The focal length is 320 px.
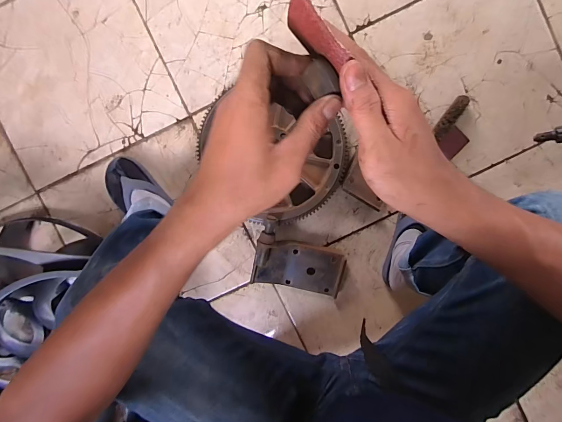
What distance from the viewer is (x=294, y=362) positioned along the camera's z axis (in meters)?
0.448

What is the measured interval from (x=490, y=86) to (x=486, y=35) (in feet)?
0.363

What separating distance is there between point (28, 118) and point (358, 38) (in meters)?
0.773

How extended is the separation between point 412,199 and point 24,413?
29.9 cm

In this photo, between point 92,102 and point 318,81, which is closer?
point 318,81

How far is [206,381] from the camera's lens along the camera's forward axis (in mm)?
330

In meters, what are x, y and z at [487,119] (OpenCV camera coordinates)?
(0.469, -0.206, 0.694)

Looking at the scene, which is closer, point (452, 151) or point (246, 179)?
point (246, 179)

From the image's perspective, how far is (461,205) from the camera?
0.209 metres

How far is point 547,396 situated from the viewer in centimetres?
71.3

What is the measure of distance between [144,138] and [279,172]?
64.4cm

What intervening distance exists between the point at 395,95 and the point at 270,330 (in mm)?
668

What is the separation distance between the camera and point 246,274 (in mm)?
749

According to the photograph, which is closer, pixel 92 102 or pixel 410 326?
pixel 410 326

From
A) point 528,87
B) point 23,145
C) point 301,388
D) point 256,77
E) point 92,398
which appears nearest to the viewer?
point 256,77

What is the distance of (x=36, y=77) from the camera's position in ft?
2.509

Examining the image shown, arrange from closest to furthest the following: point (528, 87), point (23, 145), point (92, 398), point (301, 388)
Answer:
point (92, 398) → point (301, 388) → point (528, 87) → point (23, 145)

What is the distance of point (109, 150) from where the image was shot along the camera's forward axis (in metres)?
0.765

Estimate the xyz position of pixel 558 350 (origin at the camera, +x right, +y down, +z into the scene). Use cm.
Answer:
(28.8, 14.4, 31.2)

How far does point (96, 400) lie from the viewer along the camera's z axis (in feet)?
0.822

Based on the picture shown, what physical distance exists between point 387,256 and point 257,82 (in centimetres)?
60.4

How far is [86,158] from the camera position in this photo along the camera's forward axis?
77.2 centimetres

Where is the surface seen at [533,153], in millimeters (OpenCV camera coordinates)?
(577, -130, 691)
